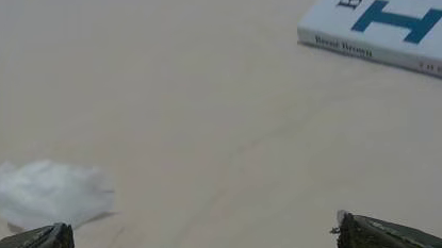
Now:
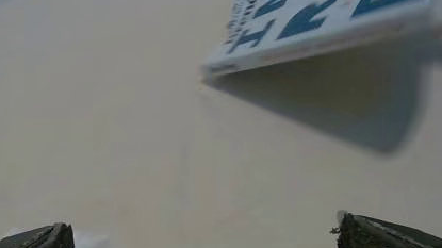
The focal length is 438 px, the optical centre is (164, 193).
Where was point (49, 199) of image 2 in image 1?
[47, 136]
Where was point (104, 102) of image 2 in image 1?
[110, 40]
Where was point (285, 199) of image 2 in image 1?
[293, 134]
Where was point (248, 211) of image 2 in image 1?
[252, 146]
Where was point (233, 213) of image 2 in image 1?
[236, 148]
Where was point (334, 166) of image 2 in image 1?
[349, 99]
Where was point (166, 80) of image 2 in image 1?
[176, 16]
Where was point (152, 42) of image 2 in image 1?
out of view
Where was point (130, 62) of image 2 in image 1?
out of view
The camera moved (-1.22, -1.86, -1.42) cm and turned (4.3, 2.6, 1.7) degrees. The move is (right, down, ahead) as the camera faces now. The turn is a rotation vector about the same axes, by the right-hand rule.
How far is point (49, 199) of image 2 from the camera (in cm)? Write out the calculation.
Match in image 1: (47, 136)
Lens distortion: small
Corrected for the turn = (47, 136) rotated by (-4.3, -2.6, -1.7) degrees = (25, 172)
Parallax in y = 172 − 199 = -27 px
Pixels from centre = 172 − 193 = -21 px
Depth = (focal length × move down − pixels from centre × move ahead) / parallax = (438 × (-1.86) − (-21) × (-1.42)) / (-27) = (-814.68 − 29.82) / (-27) = -844.5 / (-27) = 31.3 cm
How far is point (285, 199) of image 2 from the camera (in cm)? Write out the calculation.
Match in image 1: (293, 134)
Lens distortion: small
Corrected for the turn = (293, 134) rotated by (-4.3, -2.6, -1.7) degrees = (270, 164)
Parallax in y = 164 − 199 = -35 px
Pixels from centre = 164 − 193 = -29 px
Depth = (focal length × move down − pixels from centre × move ahead) / parallax = (438 × (-1.86) − (-29) × (-1.42)) / (-35) = (-814.68 − 41.18) / (-35) = -855.86 / (-35) = 24.5 cm
